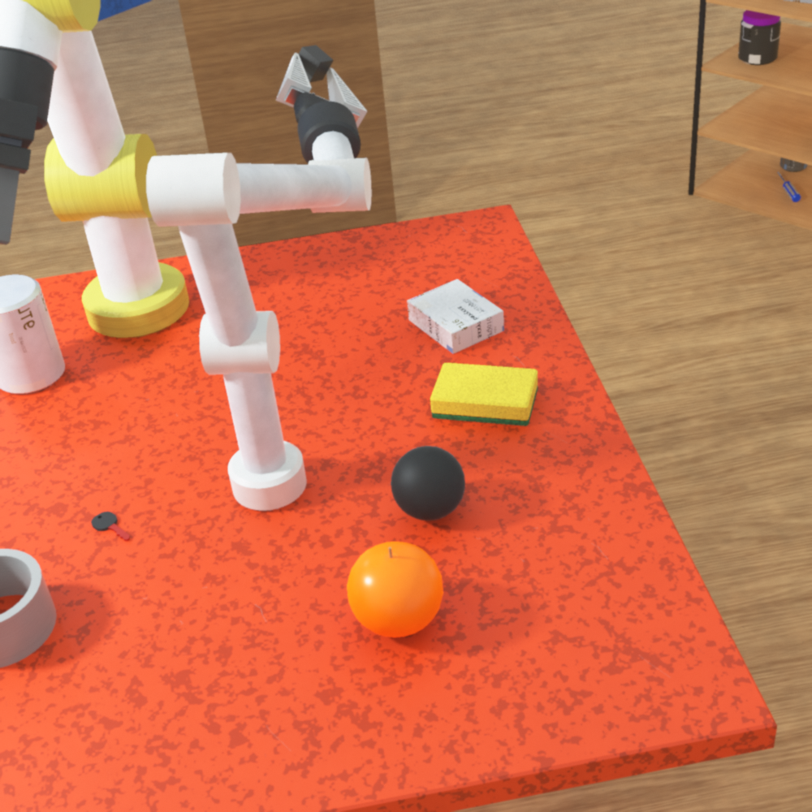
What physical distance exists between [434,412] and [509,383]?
0.263ft

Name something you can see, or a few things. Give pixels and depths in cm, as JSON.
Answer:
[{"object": "key", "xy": [107, 524], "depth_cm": 111.5}, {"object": "ball", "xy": [428, 483], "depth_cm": 104.3}]

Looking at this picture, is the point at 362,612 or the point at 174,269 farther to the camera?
the point at 174,269

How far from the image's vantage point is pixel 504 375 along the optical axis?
3.963 feet

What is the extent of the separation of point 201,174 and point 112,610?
1.273 feet

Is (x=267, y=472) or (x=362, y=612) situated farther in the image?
(x=267, y=472)

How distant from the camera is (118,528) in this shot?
1.110 metres

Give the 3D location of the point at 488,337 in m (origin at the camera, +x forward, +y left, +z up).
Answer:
(1.307, -0.089, 0.074)

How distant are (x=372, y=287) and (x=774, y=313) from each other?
123.0 cm

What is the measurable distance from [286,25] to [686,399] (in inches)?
44.16

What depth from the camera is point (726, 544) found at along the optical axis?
1883mm

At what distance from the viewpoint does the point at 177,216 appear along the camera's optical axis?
89.7cm

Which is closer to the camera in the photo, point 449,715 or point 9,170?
point 449,715

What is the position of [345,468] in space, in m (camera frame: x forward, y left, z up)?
(1.154, 0.058, -0.060)

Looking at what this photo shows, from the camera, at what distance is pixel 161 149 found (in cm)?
323.0

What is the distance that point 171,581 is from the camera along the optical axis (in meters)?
1.052

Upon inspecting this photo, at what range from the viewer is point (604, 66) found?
11.207ft

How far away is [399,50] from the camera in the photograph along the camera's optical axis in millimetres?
3649
